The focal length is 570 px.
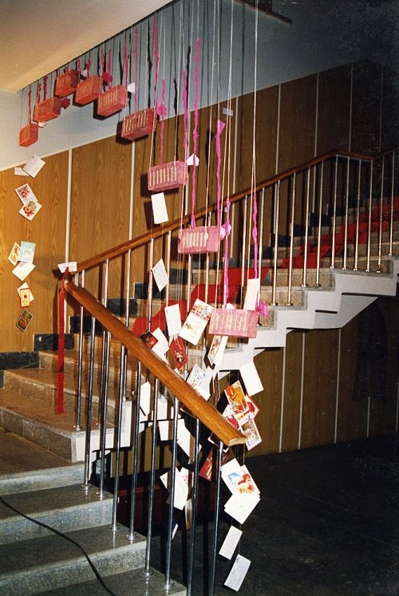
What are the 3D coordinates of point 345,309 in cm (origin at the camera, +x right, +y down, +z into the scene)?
(112, 9, 436)

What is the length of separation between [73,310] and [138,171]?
1.35 m

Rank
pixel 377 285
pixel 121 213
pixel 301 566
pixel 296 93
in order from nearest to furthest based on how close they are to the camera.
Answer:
1. pixel 301 566
2. pixel 377 285
3. pixel 121 213
4. pixel 296 93

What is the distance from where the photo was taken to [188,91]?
4.68 m

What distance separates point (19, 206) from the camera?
4.40 metres

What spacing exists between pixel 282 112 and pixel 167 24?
2.14 meters

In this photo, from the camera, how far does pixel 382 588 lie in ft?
10.4

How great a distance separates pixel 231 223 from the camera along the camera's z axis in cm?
571

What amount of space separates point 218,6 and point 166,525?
415 cm

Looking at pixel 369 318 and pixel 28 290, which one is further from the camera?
pixel 369 318

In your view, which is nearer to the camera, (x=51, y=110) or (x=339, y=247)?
(x=51, y=110)

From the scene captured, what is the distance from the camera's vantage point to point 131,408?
3094 millimetres

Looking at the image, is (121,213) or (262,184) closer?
(262,184)

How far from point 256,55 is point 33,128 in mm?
2243

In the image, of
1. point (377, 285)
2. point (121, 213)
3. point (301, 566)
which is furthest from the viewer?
point (121, 213)

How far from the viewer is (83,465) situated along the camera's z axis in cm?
292

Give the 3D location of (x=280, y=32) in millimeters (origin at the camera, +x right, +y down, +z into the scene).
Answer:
(763, -2504, 5336)

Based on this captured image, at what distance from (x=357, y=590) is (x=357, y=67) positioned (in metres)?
6.11

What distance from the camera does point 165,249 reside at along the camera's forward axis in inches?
207

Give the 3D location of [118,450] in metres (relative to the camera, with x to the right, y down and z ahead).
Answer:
(-0.38, 0.71, 2.62)

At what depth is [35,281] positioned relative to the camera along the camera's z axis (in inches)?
178

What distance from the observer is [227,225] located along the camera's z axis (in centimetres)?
297

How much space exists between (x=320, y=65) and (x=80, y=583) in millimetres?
6054
